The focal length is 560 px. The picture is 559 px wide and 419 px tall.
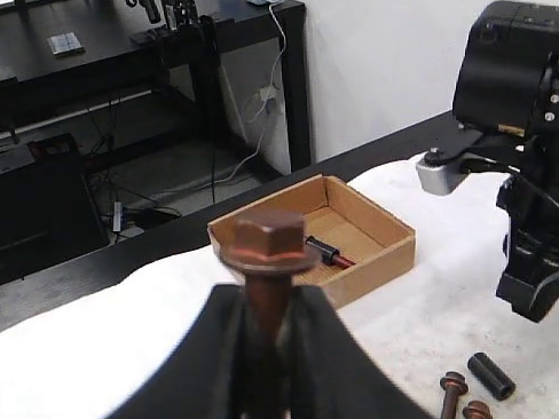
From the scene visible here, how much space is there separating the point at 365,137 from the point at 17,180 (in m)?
1.008

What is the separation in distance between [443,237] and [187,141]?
193.8cm

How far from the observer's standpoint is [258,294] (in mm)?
107

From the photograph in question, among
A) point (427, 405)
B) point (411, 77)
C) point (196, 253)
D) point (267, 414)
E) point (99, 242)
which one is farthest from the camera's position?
point (99, 242)

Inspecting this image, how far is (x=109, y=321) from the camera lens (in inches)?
21.85

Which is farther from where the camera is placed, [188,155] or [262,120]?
[188,155]

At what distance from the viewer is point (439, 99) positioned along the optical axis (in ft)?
3.832

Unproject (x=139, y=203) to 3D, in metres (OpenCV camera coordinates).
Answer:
(-0.516, -0.023, 2.062)

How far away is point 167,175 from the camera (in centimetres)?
220.2

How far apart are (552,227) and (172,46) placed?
114.4cm

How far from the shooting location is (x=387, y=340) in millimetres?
500

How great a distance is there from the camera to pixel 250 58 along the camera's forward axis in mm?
1870

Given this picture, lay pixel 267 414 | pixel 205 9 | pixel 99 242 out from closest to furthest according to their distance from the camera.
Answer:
pixel 267 414 → pixel 205 9 → pixel 99 242

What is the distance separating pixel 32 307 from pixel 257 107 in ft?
4.853

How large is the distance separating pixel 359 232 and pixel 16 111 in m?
0.937

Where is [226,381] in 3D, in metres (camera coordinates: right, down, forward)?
(-0.008, 0.025, 0.084)

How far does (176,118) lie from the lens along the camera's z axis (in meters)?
2.526

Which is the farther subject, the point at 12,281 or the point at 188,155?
the point at 188,155

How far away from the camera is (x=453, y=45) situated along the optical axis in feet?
3.519

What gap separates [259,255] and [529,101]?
0.292m

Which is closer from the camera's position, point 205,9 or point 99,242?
point 205,9

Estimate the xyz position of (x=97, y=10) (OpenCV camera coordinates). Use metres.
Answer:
(-0.558, -0.611, 1.686)

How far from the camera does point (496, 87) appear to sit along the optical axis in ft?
1.157
